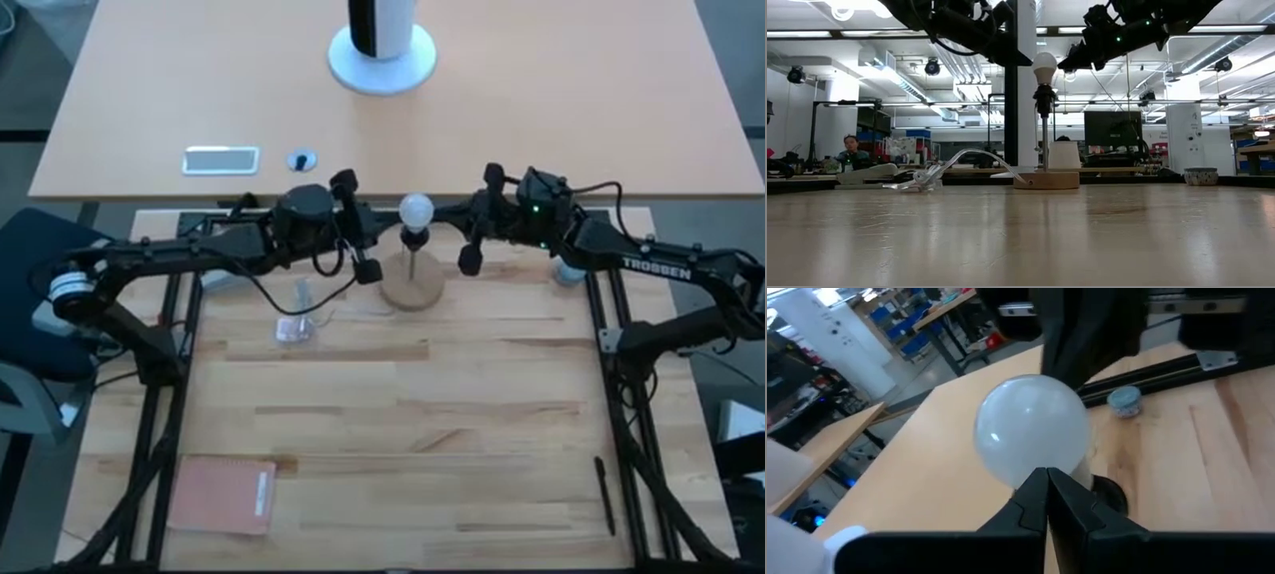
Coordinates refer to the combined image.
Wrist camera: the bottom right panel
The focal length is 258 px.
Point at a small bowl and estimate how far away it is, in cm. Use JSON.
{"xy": [1123, 401], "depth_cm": 48.3}
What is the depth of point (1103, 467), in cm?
44.2
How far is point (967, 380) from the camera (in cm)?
113.5
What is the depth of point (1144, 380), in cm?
53.7
